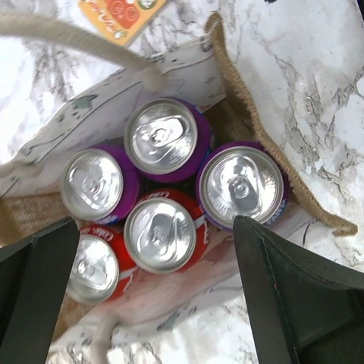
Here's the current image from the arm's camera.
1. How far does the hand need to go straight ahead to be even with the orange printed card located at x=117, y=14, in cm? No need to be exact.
About 28 centimeters.
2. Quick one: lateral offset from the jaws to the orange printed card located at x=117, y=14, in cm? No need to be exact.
Left: 5 centimeters.
